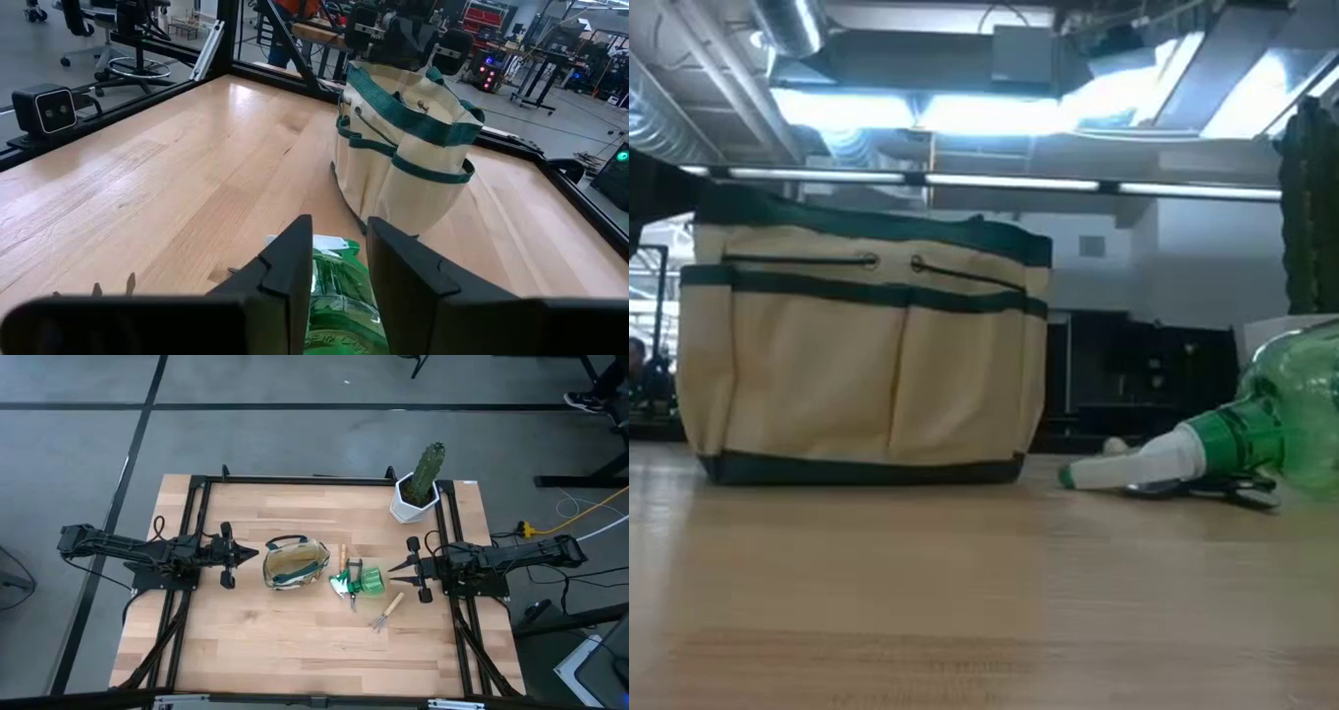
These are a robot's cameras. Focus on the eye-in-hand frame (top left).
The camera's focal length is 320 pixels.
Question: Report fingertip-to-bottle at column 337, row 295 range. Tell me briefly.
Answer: Distance is 110 mm.

